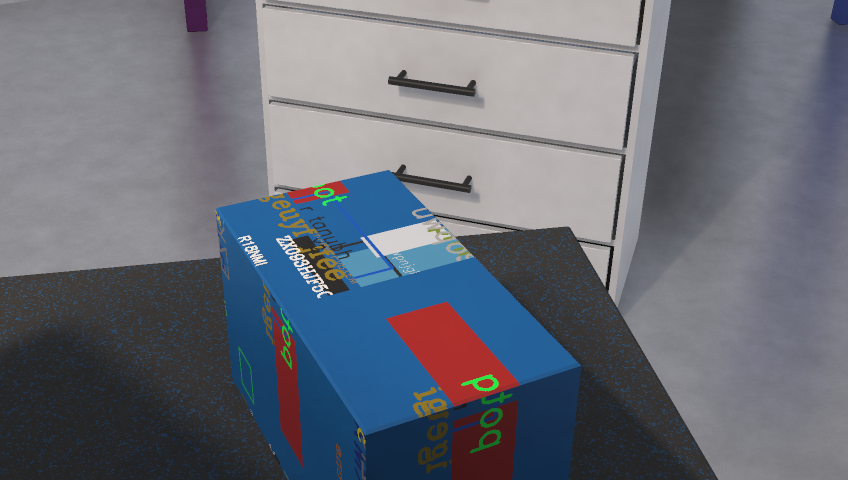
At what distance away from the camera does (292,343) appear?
329 mm

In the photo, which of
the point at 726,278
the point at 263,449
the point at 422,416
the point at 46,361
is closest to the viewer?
the point at 422,416

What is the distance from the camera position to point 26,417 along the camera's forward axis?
40.2cm

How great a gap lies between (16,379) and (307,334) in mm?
161

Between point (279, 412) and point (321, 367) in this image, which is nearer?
point (321, 367)

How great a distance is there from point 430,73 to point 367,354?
1153 millimetres

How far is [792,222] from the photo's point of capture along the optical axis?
1836 millimetres

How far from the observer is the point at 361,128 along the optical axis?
4.964 feet

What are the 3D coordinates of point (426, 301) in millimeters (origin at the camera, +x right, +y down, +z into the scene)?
(1, 19, 335)

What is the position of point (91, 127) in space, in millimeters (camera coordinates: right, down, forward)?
(-640, -217, 2100)

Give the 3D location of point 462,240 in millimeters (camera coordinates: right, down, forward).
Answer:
(18, 0, 511)

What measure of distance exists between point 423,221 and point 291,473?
9.6cm

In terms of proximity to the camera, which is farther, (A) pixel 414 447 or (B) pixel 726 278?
(B) pixel 726 278

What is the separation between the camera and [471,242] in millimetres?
510

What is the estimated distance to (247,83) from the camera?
2.29m

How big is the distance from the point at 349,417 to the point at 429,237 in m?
0.09

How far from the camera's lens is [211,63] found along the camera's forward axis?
237.3 cm

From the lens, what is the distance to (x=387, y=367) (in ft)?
1.01

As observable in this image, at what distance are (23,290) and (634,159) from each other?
1079 mm

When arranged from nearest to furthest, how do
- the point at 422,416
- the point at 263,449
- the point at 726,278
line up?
the point at 422,416 < the point at 263,449 < the point at 726,278

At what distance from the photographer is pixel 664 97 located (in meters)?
2.26

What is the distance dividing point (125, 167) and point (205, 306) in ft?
5.17

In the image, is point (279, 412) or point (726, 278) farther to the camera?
point (726, 278)
